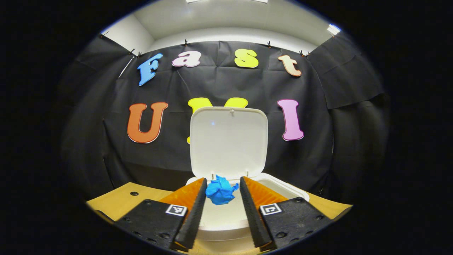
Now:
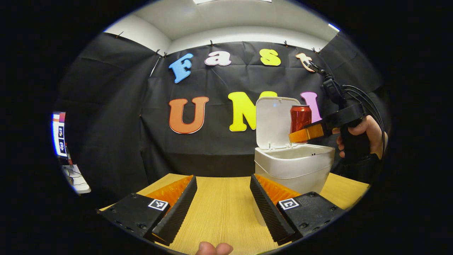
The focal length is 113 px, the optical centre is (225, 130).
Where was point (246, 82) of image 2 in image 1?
[212, 86]
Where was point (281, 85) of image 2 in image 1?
[255, 90]
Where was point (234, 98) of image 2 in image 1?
[195, 105]
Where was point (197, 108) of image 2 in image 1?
[155, 116]
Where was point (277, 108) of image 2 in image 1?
[227, 122]
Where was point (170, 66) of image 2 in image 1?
[139, 67]
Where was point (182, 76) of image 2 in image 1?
[146, 78]
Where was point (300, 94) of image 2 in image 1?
[278, 102]
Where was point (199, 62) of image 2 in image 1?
[166, 63]
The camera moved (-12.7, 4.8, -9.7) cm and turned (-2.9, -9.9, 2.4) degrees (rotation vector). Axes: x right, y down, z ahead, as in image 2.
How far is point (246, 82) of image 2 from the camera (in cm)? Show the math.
Same point in image 1: (212, 86)
Lens distortion: too large to triangulate
Estimated depth ≈ 70.3 cm
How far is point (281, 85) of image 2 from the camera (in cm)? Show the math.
Same point in image 1: (255, 90)
Lens distortion: too large to triangulate
Estimated depth ≈ 68.3 cm
